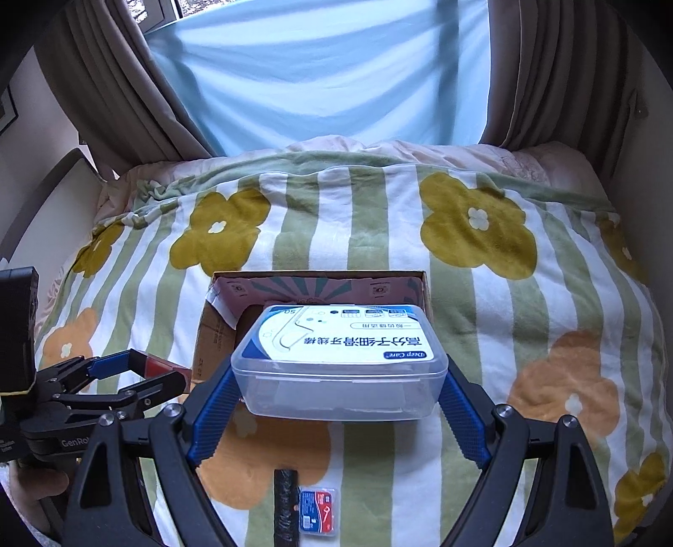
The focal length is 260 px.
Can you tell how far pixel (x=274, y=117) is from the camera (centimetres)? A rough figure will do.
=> 77cm
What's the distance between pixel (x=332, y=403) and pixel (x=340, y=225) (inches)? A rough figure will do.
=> 17in
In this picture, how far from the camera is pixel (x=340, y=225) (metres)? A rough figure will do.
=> 0.50m
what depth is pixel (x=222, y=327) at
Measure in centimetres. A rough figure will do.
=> 38cm
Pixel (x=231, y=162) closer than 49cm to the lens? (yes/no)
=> No
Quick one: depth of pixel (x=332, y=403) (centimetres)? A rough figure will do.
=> 9cm
